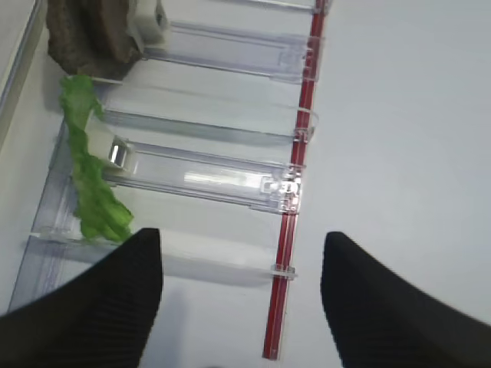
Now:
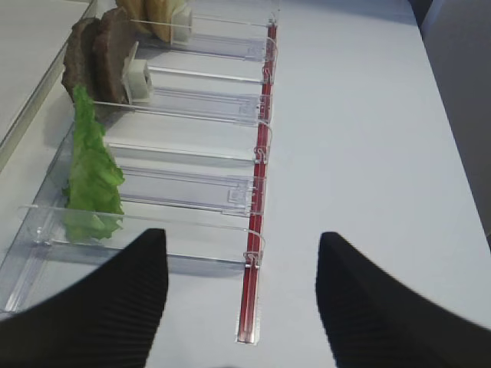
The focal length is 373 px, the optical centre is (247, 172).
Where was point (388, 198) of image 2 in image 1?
[452, 196]
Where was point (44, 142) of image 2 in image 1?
[44, 105]
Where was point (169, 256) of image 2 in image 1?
[192, 259]
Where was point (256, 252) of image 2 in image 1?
[287, 259]
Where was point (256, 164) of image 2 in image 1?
[295, 142]
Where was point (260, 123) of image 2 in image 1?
[305, 80]
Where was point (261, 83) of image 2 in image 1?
[311, 11]
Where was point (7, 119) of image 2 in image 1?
out of view
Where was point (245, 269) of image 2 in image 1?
[274, 278]
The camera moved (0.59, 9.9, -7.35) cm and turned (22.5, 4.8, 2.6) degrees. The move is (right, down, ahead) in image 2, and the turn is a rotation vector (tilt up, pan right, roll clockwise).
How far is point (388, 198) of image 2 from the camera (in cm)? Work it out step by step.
Match in image 1: (452, 196)
Lens distortion: small
Corrected for the turn = (452, 196) rotated by (-22.5, -4.8, -2.6) degrees = (436, 341)
Disparity in y = 341 - 198 = 143 px
Pixels from centre = 341 - 172 = 169 px
Depth = (focal length · move down - pixels from centre · move ahead) / disparity = (373 · 9.9 - 169 · (-7.35)) / 143 = (3692.7 - (-1242.15)) / 143 = 4934.85 / 143 = 34.5 cm
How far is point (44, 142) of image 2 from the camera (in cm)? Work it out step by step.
Match in image 1: (44, 105)
Lens distortion: small
Corrected for the turn = (44, 105) rotated by (-22.5, -4.8, -2.6) degrees = (-1, 265)
Disparity in y = 265 - 142 = 123 px
Pixels from centre = 265 - 172 = 93 px
Depth = (focal length · move down - pixels from centre · move ahead) / disparity = (373 · 9.9 - 93 · (-7.35)) / 123 = (3692.7 - (-683.55)) / 123 = 4376.25 / 123 = 35.6 cm
